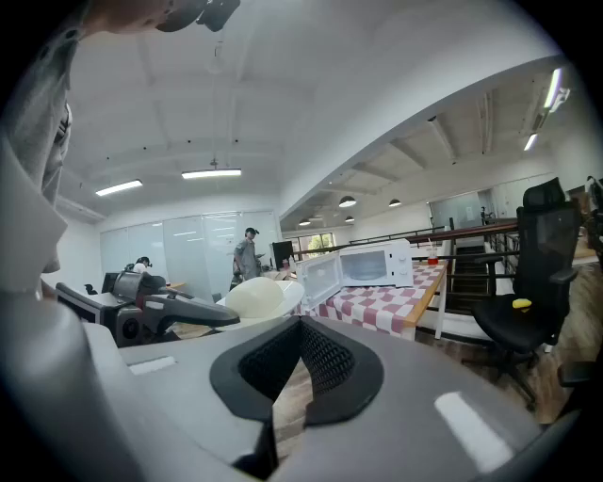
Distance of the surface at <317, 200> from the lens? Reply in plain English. It's roughly 5.61 m from the lens.
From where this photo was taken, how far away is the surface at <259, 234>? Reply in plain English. Its depth is about 4.07 m.
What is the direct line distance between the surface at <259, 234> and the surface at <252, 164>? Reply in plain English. About 2.07 m.
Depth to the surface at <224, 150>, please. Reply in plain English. 2.84 m or so.
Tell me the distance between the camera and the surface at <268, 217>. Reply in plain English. About 4.20 m.
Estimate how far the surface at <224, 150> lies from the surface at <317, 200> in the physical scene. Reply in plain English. ~3.75 m
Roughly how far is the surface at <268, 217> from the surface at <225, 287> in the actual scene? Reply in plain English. Roughly 2.37 m in a straight line.
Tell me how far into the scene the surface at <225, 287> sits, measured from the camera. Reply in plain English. The surface at <225, 287> sits about 3.57 m away.
